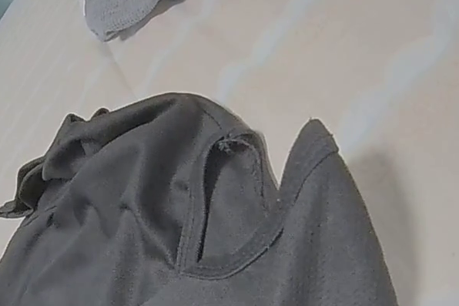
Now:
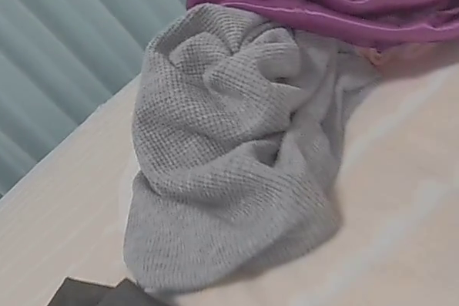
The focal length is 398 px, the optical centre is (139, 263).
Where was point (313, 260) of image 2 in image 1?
out of view
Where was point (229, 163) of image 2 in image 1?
out of view
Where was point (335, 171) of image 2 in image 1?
out of view
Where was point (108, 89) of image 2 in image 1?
out of view
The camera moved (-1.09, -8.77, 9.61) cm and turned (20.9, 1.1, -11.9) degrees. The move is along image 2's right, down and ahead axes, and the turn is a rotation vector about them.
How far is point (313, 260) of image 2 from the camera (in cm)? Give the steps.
Same point in image 1: out of view, so can't triangulate
Estimated depth ~ 19.7 cm
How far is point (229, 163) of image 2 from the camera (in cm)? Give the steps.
Same point in image 1: out of view, so can't triangulate
Estimated depth ~ 20.0 cm
